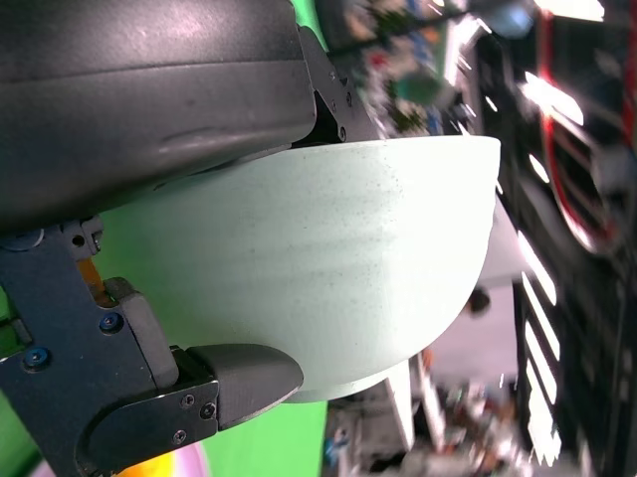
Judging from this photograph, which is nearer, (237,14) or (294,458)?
(237,14)

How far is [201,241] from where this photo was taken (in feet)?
0.278

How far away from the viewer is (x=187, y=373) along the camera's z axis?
77 mm

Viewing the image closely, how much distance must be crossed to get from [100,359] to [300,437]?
0.657 metres

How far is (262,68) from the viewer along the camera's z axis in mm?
61

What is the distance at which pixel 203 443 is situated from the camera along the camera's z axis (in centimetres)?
41.2

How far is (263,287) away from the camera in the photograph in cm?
9.0

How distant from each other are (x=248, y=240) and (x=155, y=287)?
28 millimetres

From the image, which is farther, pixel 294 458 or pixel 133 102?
pixel 294 458

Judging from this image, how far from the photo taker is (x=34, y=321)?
0.185 feet

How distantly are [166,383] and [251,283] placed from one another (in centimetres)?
2.7

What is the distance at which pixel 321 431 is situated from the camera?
745mm

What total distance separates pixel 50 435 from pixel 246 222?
0.158 ft

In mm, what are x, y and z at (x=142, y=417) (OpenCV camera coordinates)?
(-31, 31, 66)

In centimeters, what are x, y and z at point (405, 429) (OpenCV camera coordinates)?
(32.6, 77.5, 158.4)

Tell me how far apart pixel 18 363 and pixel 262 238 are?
1.79 inches

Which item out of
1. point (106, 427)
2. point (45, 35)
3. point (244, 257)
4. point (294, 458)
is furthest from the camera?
point (294, 458)

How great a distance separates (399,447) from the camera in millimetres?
3212

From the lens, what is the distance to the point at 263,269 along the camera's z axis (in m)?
0.087

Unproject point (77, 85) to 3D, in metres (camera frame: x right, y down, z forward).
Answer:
(-0.028, -0.018, 0.044)

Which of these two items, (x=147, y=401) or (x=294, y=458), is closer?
(x=147, y=401)

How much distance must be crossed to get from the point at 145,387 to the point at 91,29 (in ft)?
0.183

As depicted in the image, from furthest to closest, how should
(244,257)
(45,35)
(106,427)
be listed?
(244,257), (106,427), (45,35)
